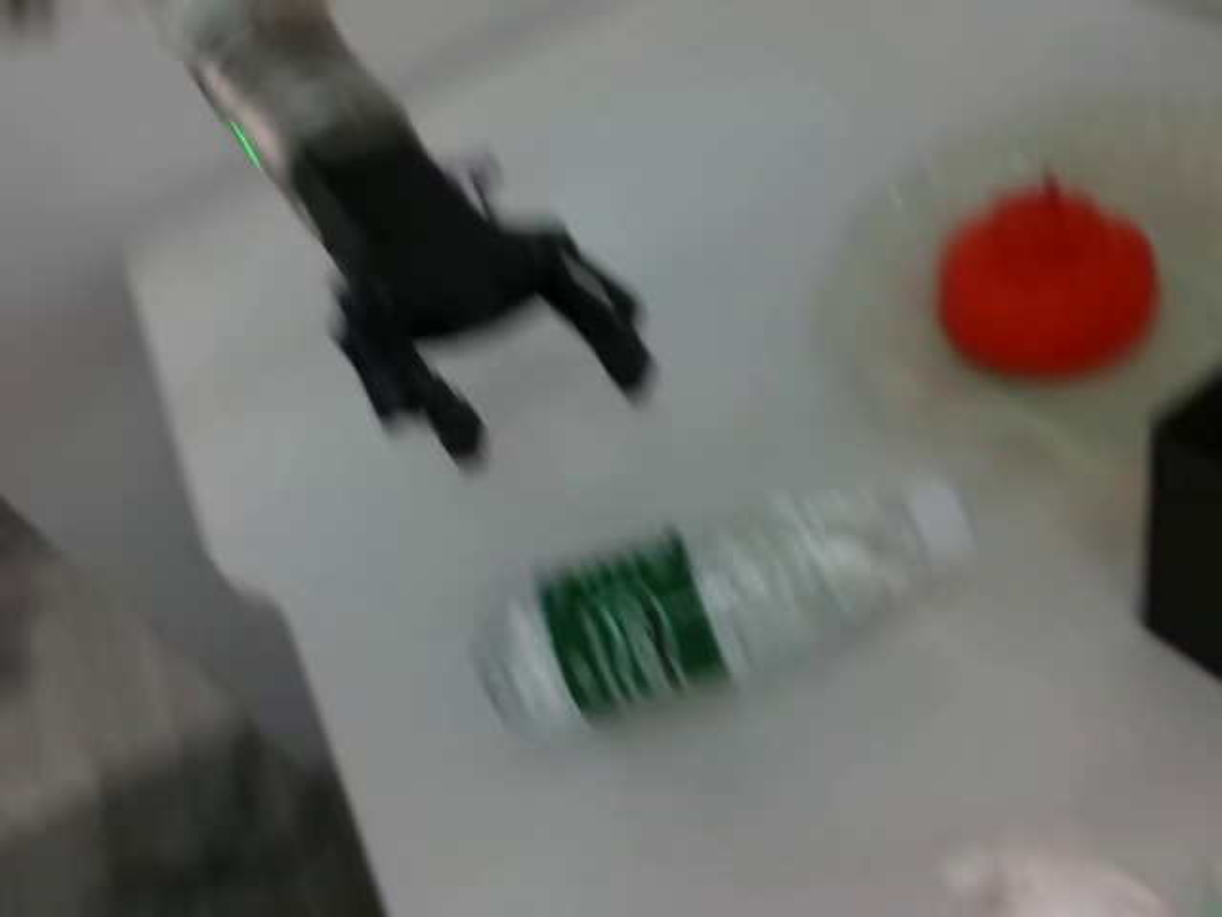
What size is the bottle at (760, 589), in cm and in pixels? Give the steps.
Physical size ≈ 18.4 cm
Opposite edges: (482, 675), (968, 526)
Apparent size = √((968 − 482)² + (675 − 526)²) = 508 px
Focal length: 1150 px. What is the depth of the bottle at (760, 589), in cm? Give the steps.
Depth = focal length × physical size ÷ apparent size = 1150 × 18.4 ÷ 508 = 41.7 cm
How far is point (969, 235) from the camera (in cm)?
48.4
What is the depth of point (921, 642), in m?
0.420
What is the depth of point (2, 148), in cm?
81.2
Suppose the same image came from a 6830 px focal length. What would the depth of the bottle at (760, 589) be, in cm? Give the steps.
Depth = focal length × physical size ÷ apparent size = 6830 × 18.4 ÷ 508 = 247.4 cm
